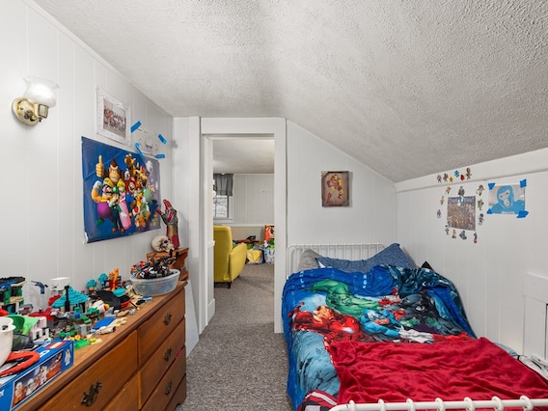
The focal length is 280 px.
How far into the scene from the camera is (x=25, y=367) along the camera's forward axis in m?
0.80

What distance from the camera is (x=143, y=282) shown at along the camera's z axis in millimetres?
1639

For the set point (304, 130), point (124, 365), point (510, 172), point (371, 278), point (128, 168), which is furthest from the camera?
point (304, 130)

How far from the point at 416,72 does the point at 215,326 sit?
3.00 metres

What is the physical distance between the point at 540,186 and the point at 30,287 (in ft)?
8.18

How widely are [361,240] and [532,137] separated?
1949 millimetres

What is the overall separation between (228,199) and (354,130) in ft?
18.0

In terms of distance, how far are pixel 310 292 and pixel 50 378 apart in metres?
1.84

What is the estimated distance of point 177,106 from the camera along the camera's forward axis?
2642 millimetres

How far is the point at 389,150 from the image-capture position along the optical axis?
2340 millimetres

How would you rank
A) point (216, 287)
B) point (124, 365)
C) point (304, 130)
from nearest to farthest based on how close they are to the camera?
point (124, 365), point (304, 130), point (216, 287)

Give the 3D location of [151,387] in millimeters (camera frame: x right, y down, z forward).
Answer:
(-634, 949, 1464)

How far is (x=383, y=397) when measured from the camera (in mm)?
1025

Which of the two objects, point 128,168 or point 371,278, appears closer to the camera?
point 128,168

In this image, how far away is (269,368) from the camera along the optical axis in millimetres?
2329

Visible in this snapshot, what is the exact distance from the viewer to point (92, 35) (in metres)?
1.56

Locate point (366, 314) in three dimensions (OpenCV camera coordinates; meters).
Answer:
(0.66, 0.78, 1.96)

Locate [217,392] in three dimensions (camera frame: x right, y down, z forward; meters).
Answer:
(-0.41, 1.38, 2.05)

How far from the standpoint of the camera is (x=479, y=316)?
1.78 meters

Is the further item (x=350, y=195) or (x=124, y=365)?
(x=350, y=195)

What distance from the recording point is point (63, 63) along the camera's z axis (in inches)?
58.8

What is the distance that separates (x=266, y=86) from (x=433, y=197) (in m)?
1.70

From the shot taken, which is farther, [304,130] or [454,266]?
[304,130]
